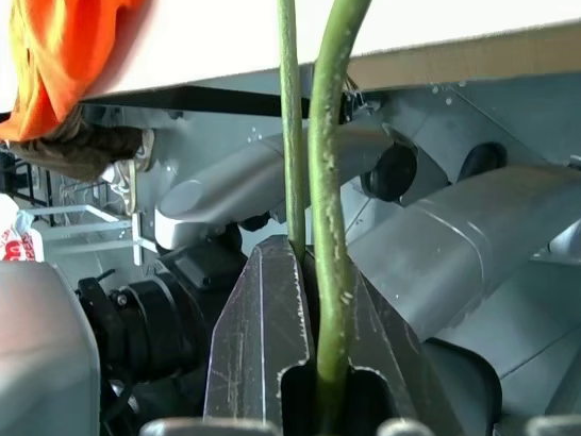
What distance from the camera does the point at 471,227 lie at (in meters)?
0.33

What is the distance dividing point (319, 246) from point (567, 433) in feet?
0.12

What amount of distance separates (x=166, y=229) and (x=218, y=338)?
1.267ft

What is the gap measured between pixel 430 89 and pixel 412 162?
0.35 meters

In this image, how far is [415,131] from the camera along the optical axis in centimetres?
95.5

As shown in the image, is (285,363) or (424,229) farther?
(424,229)

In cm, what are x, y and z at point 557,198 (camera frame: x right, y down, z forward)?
(24.3, -1.8, 39.5)

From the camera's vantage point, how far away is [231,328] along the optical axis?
67 millimetres

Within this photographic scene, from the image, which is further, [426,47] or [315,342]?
[426,47]

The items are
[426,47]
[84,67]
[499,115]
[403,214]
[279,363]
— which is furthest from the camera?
[499,115]

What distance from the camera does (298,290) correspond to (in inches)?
2.72

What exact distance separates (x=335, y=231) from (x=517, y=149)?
841mm

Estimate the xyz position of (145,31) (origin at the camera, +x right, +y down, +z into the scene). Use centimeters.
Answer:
(-8.4, -10.8, 23.9)

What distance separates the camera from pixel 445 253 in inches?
12.21

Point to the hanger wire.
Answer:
[331, 184]

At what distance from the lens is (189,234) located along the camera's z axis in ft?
1.41

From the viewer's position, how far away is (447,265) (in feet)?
1.01

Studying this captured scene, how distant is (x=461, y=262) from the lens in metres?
0.31
